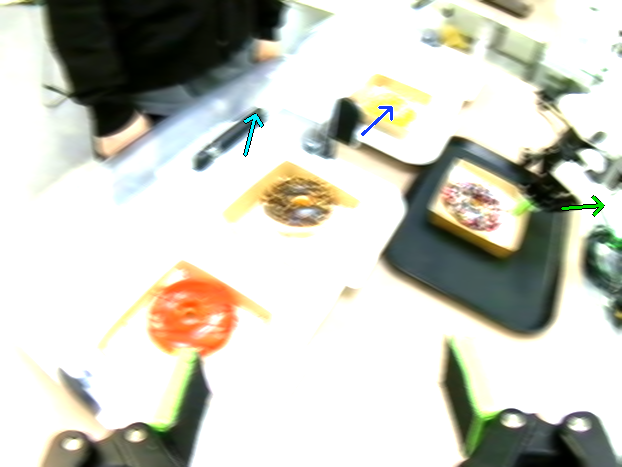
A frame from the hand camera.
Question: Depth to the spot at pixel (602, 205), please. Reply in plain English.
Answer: 45.8 centimeters from the camera.

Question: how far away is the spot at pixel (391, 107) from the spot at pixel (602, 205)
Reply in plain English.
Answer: Around 39.7 centimeters.

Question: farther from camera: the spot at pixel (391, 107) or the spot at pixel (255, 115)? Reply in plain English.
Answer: It would be the spot at pixel (391, 107).

